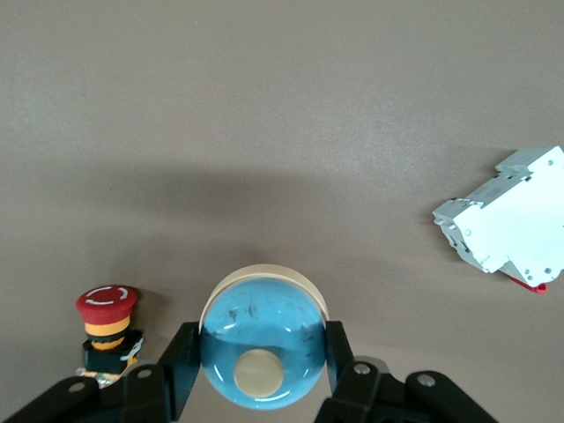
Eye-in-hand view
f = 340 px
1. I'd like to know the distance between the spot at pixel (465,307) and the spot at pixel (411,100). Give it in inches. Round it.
6
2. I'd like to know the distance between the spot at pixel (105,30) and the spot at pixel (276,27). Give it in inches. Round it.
5
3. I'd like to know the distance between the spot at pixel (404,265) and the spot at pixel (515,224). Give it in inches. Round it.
3
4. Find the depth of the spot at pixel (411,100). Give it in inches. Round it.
9
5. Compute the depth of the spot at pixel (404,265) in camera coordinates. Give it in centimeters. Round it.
24
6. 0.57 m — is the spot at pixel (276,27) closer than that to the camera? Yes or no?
yes
